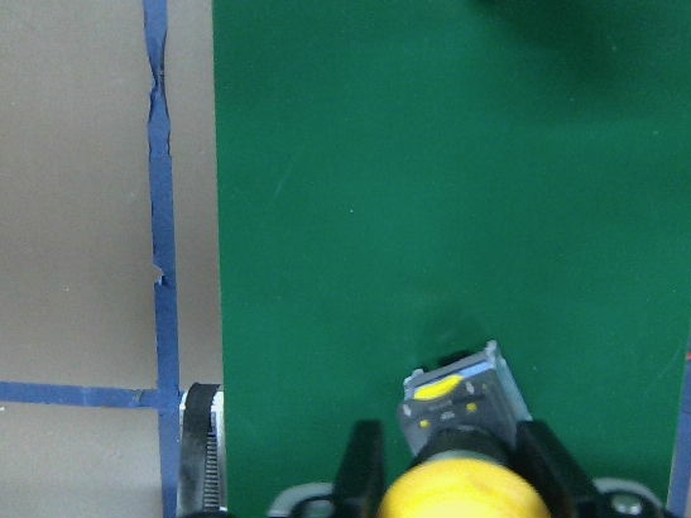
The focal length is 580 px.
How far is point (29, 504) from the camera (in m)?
0.28
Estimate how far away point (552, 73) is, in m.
0.17
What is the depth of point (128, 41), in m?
0.24
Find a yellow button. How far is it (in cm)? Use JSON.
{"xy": [466, 494], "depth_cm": 11.5}
